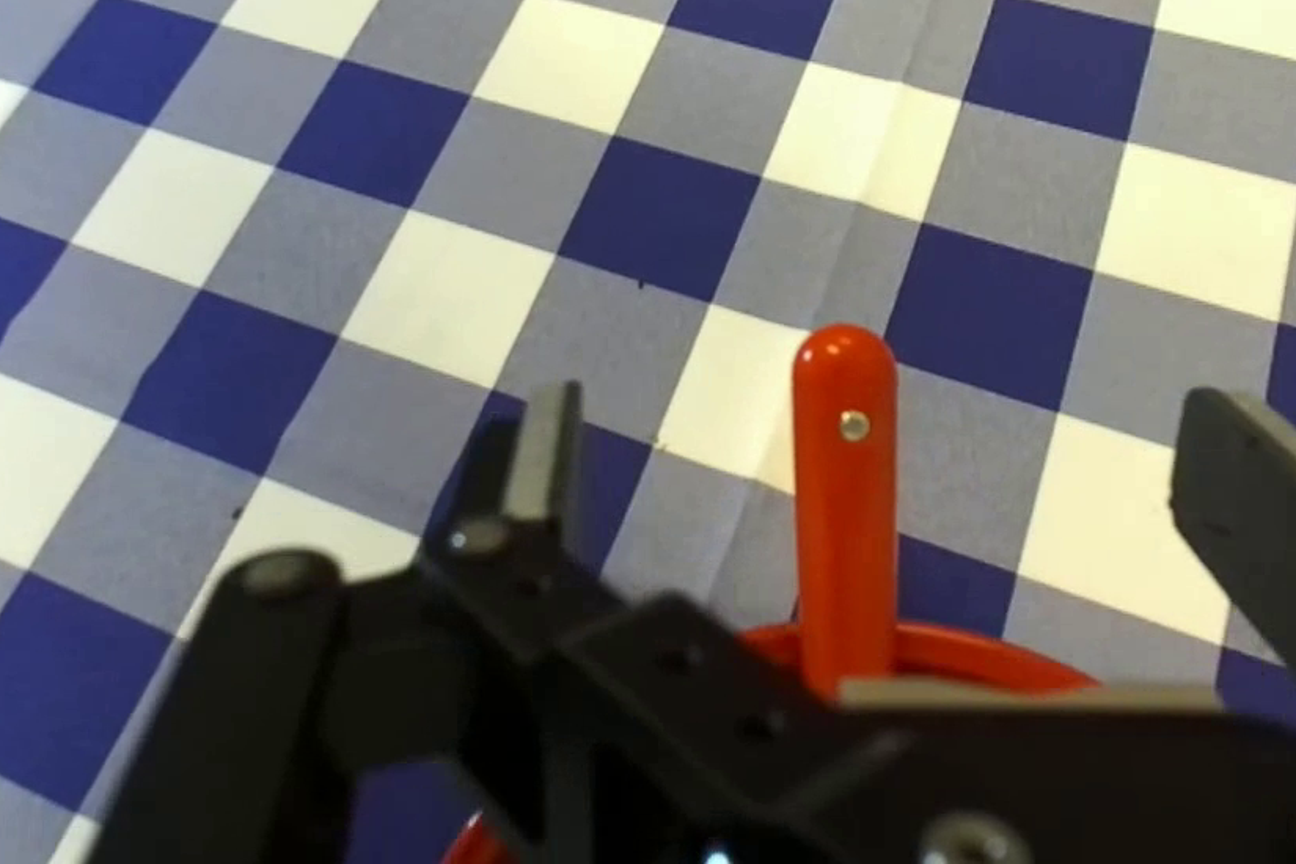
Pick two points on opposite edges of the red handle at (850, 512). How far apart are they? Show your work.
Actual size ≈ 1.6 cm
Endpoints: (797, 512), (894, 512)
Apparent size = 894 - 797 = 97 px
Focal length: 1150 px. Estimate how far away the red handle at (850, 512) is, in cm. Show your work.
Depth = focal length * actual size / apparent size = 1150 * 1.6 / 97 = 19.0 cm
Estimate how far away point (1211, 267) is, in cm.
28.7
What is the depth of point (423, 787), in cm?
24.9
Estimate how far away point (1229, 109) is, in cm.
30.6
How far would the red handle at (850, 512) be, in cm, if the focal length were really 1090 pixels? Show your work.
Depth = focal length * actual size / apparent size = 1090 * 1.6 / 97 = 18.0 cm
